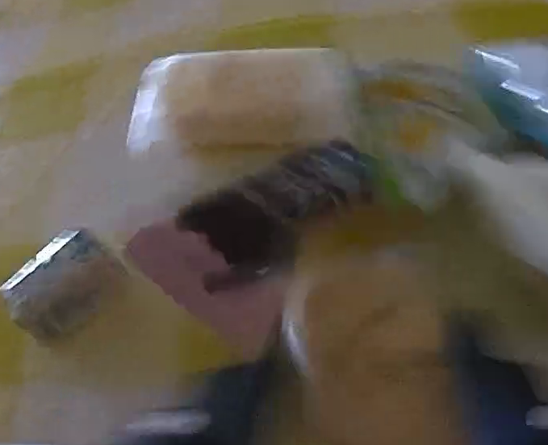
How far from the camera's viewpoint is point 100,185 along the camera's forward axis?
18.0 cm

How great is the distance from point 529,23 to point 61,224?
8.58 inches

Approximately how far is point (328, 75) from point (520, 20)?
107mm

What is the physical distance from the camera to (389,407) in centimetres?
10.5

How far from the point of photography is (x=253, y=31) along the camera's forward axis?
0.727ft

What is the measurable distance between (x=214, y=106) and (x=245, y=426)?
11.4 cm

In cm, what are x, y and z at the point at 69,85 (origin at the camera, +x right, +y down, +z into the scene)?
(-10.4, -6.6, 22.5)

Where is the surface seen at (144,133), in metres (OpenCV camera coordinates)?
(-0.048, -0.032, 0.178)

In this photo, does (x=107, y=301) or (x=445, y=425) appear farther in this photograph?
(x=107, y=301)

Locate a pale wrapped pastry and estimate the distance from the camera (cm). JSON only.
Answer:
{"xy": [372, 337], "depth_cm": 11.1}

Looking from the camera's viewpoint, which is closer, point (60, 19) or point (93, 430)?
point (93, 430)

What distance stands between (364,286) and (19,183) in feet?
0.502

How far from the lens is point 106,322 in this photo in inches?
5.74

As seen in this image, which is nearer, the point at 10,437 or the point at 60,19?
the point at 10,437

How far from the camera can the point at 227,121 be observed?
16.6cm

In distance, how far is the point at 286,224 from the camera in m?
0.130

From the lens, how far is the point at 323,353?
0.366 ft

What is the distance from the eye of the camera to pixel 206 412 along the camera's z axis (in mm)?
84
